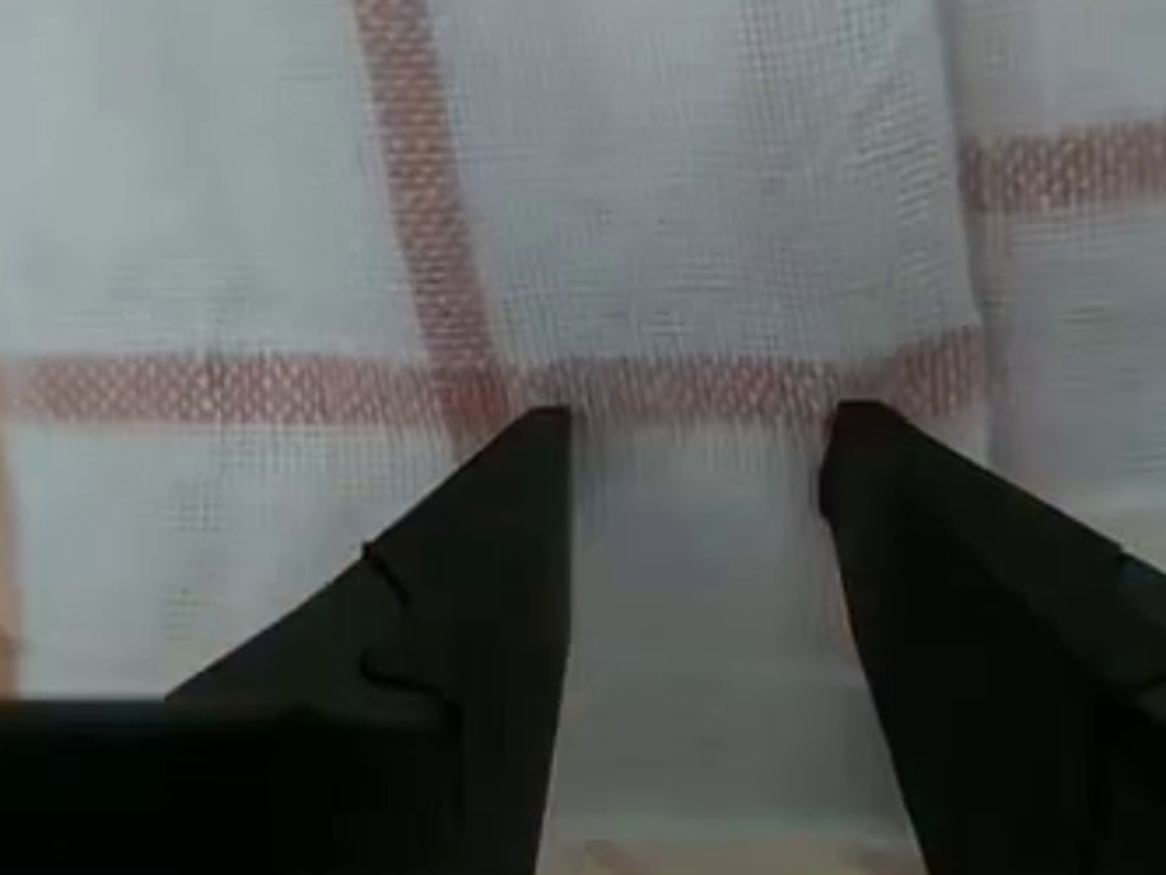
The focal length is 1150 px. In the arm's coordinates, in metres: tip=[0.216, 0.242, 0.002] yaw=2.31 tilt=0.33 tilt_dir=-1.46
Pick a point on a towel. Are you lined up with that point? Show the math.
Towel: at (695, 36)
Spot straight below the gripper: (731, 439)
Gap right in the picture: about -0.005 m
Gap up in the picture: about 0.040 m
Picture right, in the arm's axes = (cos(yaw), sin(yaw)) = (cos(2.31), sin(2.31)) = (-0.674, 0.739)
Picture up, in the arm's axes = (-sin(yaw), cos(yaw)) = (-0.739, -0.674)
Move = gap right * picture right + gap up * picture up = -0.005 * (-0.674, 0.739) + 0.040 * (-0.739, -0.674) = (-0.026, -0.031) m
Goal = tip + move = (0.216, 0.242) + (-0.026, -0.031) = (0.190, 0.211) m
Distance to move = sqrt((-0.026)^2 + (-0.031)^2) = 0.040 m
Lined up (within 0.02 m)? 0.040 >= 0.02, so no
